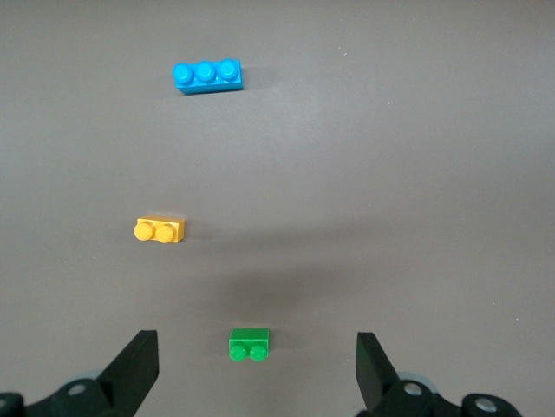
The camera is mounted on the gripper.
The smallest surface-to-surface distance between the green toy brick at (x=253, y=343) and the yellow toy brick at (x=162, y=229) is 17.2 cm.
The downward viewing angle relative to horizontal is 82 deg.
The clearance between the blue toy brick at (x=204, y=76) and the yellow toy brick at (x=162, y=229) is 18.4 cm.
